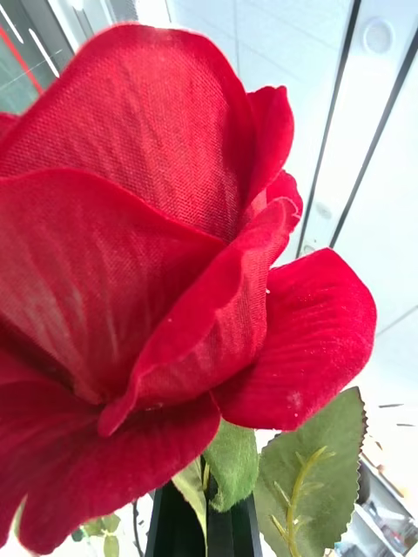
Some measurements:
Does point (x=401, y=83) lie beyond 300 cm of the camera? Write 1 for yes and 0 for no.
0
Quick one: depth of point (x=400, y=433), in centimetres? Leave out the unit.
470
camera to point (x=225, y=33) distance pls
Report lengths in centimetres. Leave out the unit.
215
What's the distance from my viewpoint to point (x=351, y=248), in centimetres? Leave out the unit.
285
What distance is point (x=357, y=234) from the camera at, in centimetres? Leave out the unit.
266
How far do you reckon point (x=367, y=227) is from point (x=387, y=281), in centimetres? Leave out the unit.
58
